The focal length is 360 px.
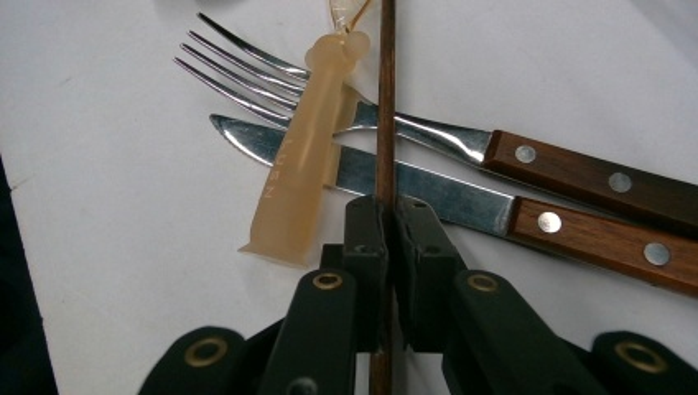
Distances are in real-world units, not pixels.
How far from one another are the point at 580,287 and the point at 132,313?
0.446ft

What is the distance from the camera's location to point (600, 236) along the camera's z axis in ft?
0.317

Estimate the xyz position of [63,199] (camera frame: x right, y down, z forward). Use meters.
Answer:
(-0.102, 0.001, 0.127)

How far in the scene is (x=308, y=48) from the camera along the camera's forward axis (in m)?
0.135

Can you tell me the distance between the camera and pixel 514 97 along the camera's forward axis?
0.121 meters

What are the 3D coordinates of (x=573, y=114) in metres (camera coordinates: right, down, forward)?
(0.074, -0.027, 0.117)

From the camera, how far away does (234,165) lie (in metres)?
0.124

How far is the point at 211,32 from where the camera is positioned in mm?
142

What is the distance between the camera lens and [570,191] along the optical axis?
103mm

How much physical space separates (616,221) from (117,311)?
0.150 m

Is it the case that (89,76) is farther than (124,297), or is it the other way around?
(89,76)

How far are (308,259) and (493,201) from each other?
5.8cm

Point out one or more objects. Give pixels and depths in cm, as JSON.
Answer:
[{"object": "wood-handled knife", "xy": [461, 201], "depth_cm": 10.7}, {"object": "thin brown chopstick", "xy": [382, 99], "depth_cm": 12.2}, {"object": "beige rubbery chopstick helper", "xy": [298, 175], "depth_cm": 10.5}, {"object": "wood-handled fork", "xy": [428, 134], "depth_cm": 11.6}]

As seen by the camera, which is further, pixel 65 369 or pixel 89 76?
pixel 89 76

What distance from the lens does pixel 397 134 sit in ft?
0.390

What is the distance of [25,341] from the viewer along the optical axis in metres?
0.114

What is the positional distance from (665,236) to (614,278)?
0.056 ft

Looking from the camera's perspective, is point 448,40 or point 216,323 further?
point 448,40
